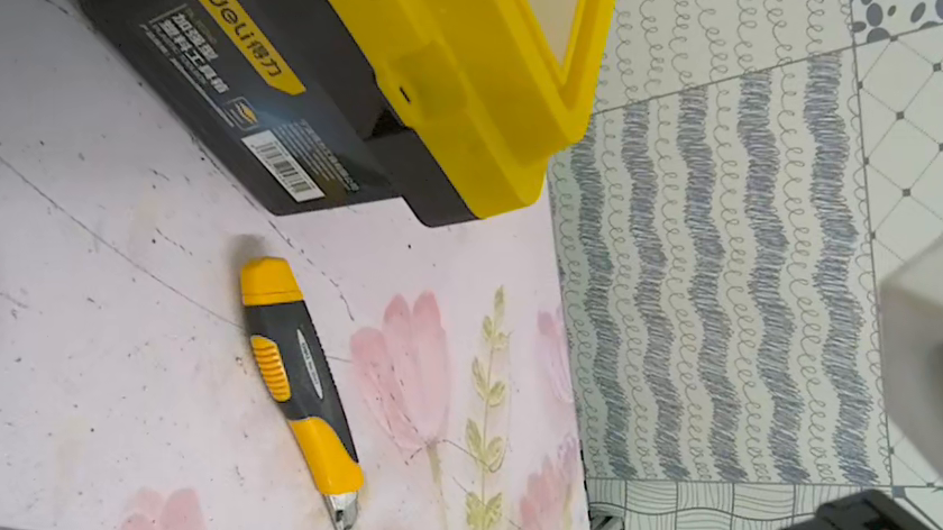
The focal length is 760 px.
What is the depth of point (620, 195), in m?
0.76
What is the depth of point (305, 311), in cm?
39.7
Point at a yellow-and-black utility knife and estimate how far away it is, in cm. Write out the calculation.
Position in the image: (281, 328)
Opposite edges: (252, 262), (354, 523)
Apparent size = √((354 − 252)² + (523 − 262)²) = 280 px
True size ≈ 15.4 cm
Distance from the camera = focal length × true size / apparent size = 760 × 15.4 / 280 = 41.8 cm
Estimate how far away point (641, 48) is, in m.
0.72
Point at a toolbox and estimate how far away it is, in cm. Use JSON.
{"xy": [371, 38], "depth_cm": 26.8}
